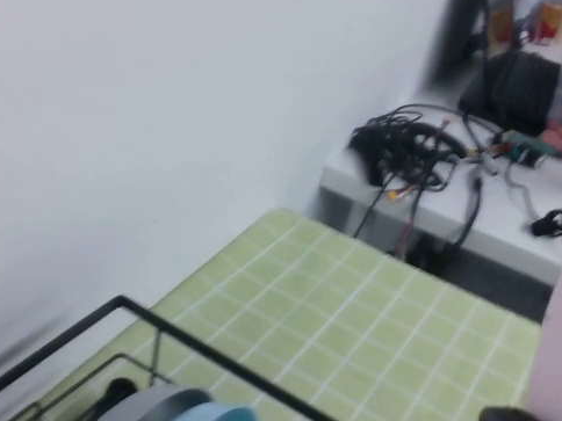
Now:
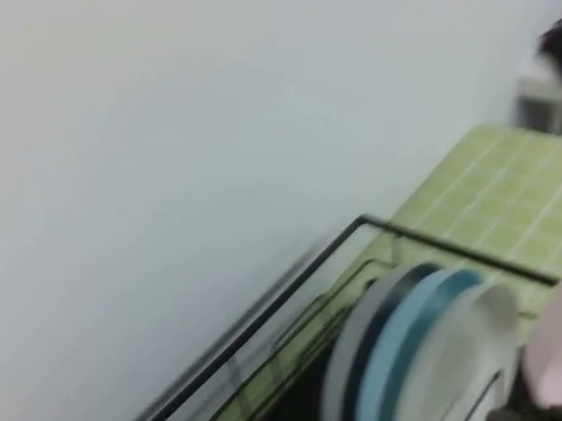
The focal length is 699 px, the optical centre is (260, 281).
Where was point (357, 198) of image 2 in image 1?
[120, 271]
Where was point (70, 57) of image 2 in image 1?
out of view
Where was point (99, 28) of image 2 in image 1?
out of view
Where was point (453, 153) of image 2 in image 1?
[246, 234]
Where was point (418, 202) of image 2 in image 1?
[198, 282]
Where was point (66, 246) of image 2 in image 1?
out of view
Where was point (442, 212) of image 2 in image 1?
[223, 300]
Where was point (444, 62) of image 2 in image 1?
[253, 131]
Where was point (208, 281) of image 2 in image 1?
out of view
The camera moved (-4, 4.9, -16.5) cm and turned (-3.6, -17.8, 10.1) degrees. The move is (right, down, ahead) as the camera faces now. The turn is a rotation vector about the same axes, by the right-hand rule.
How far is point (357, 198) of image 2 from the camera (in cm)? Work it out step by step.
Same point in image 1: (120, 271)
Lens distortion: small
Corrected for the turn = (120, 271) rotated by (3.6, 17.8, -10.1) degrees = (335, 233)
Parallax in y = 233 - 198 = 35 px
Pixels from centre = 233 - 281 = -48 px
Depth = (focal length * move down - pixels from centre * move ahead) / parallax = (699 * 4.9 - (-48) * (-16.5)) / 35 = (3425.1 - 792) / 35 = 2633.1 / 35 = 75.2 cm
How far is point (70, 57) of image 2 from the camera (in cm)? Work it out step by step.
Same point in image 1: out of view, so can't triangulate
Depth by eye: about 40.9 cm
